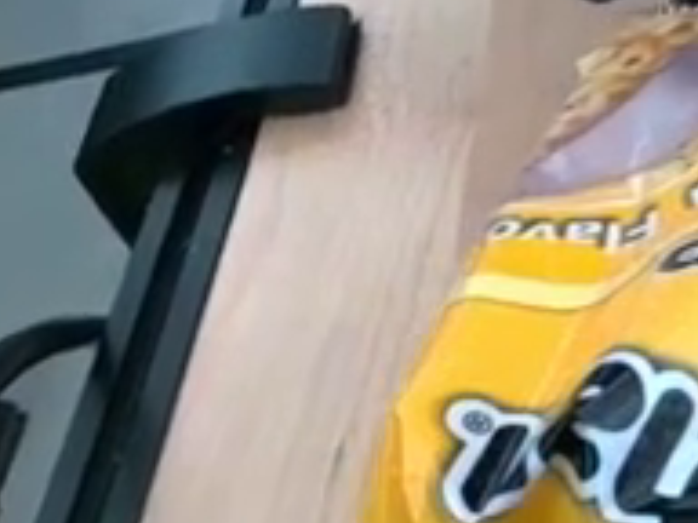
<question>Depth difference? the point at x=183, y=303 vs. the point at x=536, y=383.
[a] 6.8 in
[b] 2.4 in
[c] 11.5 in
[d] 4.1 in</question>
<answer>d</answer>
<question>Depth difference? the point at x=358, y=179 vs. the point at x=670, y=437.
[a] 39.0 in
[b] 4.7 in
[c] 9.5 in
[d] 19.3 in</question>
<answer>b</answer>
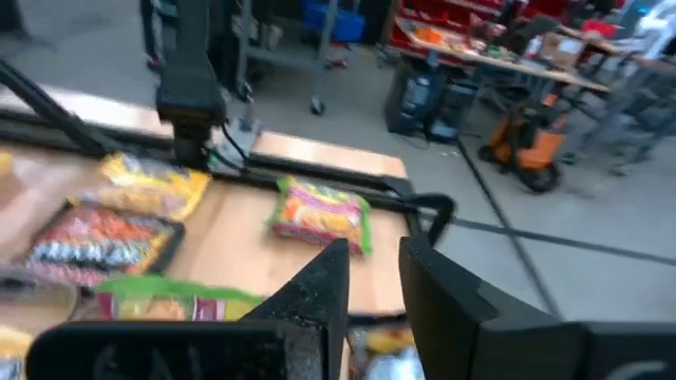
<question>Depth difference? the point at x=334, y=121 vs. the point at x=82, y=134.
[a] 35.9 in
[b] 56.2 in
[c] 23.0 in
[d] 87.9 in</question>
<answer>d</answer>
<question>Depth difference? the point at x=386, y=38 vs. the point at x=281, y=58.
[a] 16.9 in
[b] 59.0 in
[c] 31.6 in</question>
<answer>b</answer>
